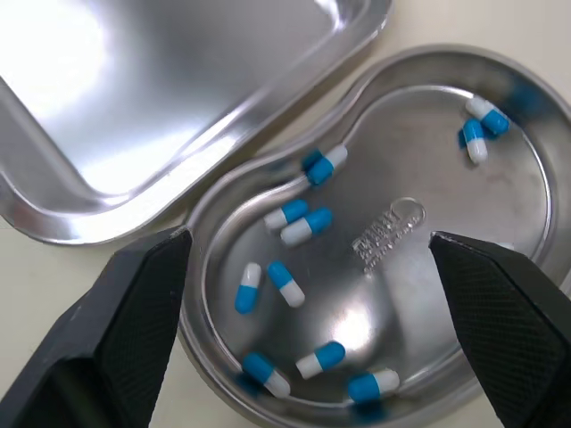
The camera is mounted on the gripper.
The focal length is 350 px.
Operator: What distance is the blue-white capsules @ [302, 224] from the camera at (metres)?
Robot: 0.149 m
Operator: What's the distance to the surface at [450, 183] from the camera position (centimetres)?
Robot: 16.1 cm
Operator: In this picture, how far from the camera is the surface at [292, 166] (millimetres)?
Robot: 149 mm
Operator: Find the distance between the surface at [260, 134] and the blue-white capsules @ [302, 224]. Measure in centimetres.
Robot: 4.2 cm
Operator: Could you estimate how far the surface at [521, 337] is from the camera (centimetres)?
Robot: 6.5 cm
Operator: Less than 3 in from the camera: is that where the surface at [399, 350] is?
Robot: No
